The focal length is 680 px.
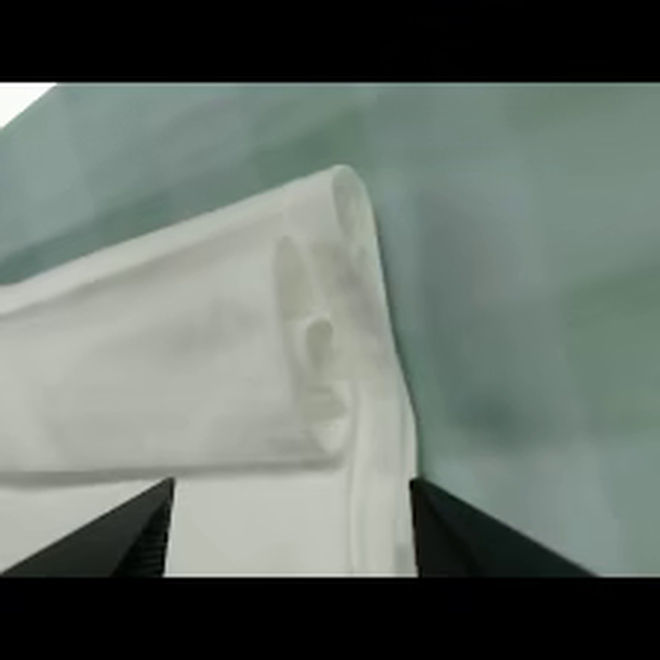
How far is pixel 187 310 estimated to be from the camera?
240 millimetres

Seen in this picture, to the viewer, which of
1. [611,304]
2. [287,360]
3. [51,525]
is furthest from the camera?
[51,525]

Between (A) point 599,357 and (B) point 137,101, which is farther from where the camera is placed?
(B) point 137,101

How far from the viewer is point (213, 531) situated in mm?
249

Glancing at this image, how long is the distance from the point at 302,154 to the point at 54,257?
12.6 cm

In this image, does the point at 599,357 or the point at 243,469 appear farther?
the point at 243,469

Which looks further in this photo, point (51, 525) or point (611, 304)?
point (51, 525)

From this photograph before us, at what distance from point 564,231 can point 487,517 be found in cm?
7.2

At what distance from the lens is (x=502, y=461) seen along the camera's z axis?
0.589 ft

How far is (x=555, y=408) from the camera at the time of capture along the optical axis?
0.170m

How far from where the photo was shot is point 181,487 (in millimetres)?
256

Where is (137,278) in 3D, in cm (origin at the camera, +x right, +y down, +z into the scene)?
(-5.5, -3.3, 25.2)

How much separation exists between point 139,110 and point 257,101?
5.2cm

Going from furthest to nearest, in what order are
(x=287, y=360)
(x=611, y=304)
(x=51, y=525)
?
1. (x=51, y=525)
2. (x=287, y=360)
3. (x=611, y=304)

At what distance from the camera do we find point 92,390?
0.903 feet

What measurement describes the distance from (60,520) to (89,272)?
0.116m

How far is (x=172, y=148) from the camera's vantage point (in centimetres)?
23.4

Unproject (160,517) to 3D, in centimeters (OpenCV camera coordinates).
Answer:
(-3.3, 3.9, 17.8)

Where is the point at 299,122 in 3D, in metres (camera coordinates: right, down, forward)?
(0.004, -0.074, 0.204)

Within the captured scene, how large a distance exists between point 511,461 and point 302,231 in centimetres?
9.1

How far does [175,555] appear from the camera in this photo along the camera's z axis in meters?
0.263

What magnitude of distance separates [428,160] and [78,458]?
19.0 centimetres

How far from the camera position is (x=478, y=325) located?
179 millimetres
